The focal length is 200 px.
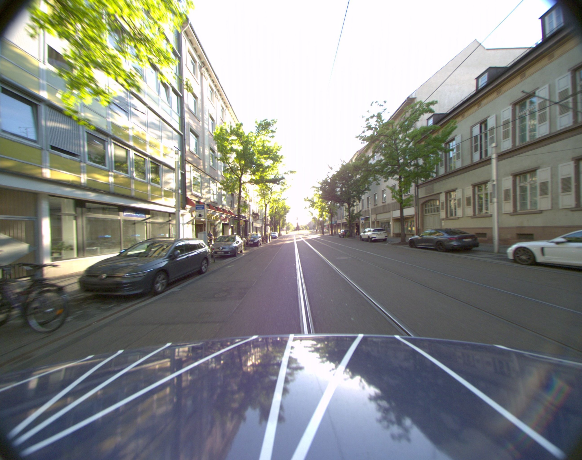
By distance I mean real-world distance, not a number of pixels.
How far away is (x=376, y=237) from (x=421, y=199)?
6.36 metres

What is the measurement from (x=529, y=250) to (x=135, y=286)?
13.0m

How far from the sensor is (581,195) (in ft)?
33.2

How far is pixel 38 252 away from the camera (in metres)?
7.17

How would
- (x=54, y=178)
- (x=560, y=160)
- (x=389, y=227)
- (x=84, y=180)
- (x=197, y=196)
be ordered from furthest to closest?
(x=389, y=227) > (x=197, y=196) > (x=560, y=160) > (x=84, y=180) > (x=54, y=178)

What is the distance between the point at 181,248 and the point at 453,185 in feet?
70.7

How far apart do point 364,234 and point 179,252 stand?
22414 millimetres

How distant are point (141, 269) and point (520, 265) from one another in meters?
13.1

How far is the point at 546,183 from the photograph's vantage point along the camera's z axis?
11.3 metres

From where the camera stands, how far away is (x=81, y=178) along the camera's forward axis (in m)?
8.58

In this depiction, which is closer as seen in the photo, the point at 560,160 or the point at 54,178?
the point at 54,178

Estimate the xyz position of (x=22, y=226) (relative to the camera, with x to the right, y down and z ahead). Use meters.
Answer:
(-9.58, -0.21, 7.25)

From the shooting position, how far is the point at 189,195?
17.5m

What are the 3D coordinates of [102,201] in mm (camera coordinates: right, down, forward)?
(-8557, -1379, 9227)

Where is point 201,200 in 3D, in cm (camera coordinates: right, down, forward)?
(-878, -309, 1975)

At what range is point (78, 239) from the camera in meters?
8.56

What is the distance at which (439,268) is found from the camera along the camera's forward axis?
8.25 meters

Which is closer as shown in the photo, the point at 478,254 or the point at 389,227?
the point at 478,254

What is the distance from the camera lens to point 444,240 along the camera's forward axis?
12.5 meters

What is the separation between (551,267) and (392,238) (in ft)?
69.9

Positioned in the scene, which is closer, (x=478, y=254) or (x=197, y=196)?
(x=478, y=254)

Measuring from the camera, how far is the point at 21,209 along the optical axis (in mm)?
7220

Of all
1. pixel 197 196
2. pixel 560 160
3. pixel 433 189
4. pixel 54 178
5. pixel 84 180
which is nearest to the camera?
pixel 54 178
